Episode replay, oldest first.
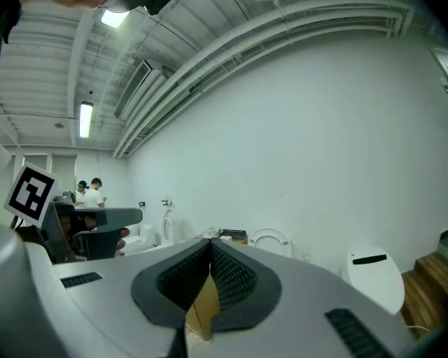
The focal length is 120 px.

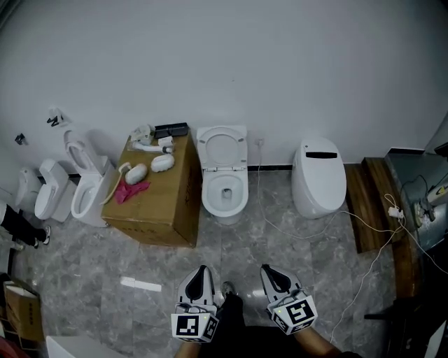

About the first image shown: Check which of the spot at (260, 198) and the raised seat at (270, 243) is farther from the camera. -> The spot at (260, 198)
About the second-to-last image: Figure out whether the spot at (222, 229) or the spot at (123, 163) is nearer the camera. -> The spot at (222, 229)
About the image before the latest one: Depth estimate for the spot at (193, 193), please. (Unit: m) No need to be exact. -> ~1.7 m
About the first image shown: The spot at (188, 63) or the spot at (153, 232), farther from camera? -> The spot at (153, 232)
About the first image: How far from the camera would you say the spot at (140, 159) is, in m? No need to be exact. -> ~2.7 m
